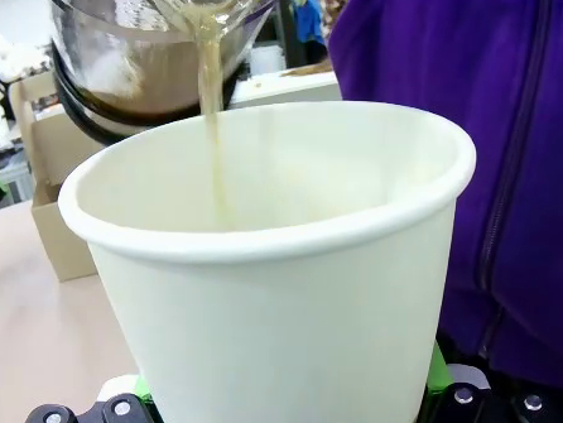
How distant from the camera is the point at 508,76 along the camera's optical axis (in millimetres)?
189

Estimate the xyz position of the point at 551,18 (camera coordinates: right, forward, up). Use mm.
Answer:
(119, 166, 85)

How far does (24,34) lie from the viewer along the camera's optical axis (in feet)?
16.501

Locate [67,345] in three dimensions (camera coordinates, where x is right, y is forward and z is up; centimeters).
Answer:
(-18.4, 35.6, -11.6)

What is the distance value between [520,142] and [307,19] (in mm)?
4312

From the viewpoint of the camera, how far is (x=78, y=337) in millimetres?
365

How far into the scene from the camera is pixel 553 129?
178 millimetres

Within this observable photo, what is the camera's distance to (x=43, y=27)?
5.101 metres

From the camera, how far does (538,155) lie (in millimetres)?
187

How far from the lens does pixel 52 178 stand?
502 millimetres

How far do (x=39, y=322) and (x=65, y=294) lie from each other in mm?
50

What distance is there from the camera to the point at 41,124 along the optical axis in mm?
473

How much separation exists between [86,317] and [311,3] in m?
4.134

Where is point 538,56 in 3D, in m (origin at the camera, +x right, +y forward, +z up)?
(0.115, 0.175, 0.069)

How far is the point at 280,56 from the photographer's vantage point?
4.833 meters
